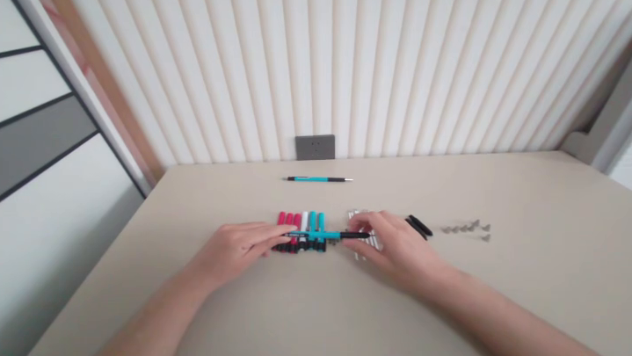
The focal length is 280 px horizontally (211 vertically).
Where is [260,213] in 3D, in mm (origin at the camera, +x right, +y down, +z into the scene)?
(-98, 77, 531)

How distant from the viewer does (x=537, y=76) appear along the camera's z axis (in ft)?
1.664

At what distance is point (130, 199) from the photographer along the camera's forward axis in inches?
25.25

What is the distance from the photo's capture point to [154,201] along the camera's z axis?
1.755ft

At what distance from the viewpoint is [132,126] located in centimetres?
54.7

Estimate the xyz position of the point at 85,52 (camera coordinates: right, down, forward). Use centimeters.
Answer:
(-38.0, -26.8, 39.6)

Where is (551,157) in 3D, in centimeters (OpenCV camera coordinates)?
(57.0, -6.9, 68.7)

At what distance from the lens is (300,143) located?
614 mm

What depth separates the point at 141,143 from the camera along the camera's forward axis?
593 mm

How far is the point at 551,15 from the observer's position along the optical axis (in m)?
0.396

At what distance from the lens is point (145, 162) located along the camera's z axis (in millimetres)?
645

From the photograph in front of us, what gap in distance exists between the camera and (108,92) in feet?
1.534
